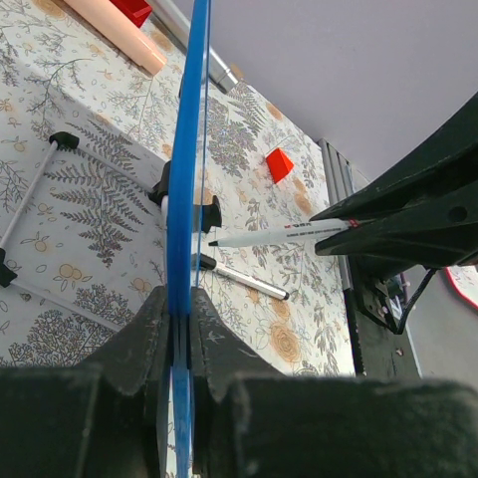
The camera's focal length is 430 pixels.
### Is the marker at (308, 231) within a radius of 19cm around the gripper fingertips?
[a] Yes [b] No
[a]

